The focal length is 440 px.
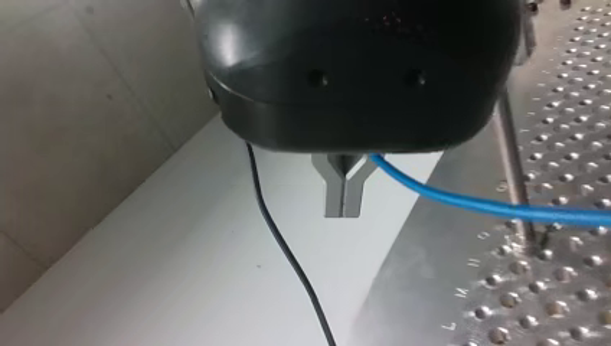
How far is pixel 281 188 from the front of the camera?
1760 mm

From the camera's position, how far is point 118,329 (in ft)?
4.86

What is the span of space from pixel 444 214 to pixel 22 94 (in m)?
2.30

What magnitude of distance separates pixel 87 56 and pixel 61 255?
3.341 feet

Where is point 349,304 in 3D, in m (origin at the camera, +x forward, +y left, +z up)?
(1.145, -0.102, -0.309)

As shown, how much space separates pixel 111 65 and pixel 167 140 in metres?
0.52

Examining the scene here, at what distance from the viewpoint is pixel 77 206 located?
7.372 ft

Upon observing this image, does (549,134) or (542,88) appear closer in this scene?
(549,134)

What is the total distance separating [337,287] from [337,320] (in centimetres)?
11.1

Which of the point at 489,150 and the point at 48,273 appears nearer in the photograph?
the point at 489,150

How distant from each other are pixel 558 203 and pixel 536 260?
44mm

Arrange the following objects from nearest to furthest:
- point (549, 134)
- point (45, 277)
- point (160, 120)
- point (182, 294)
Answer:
point (549, 134)
point (182, 294)
point (45, 277)
point (160, 120)

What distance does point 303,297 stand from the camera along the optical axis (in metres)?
1.24

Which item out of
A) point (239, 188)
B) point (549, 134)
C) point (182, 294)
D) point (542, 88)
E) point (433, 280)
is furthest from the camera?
point (239, 188)

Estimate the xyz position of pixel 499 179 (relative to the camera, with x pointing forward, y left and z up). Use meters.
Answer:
(0.274, -0.118, 0.004)

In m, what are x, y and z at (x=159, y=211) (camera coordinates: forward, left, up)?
(2.082, 0.718, -0.116)

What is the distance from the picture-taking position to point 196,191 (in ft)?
6.85

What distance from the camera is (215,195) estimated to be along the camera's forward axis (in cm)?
197.1

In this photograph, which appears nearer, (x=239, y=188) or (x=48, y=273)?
(x=239, y=188)

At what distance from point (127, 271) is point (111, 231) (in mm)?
456

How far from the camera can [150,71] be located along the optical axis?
2561 millimetres

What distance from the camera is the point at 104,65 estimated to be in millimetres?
2339

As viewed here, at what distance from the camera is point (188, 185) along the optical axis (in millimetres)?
2184
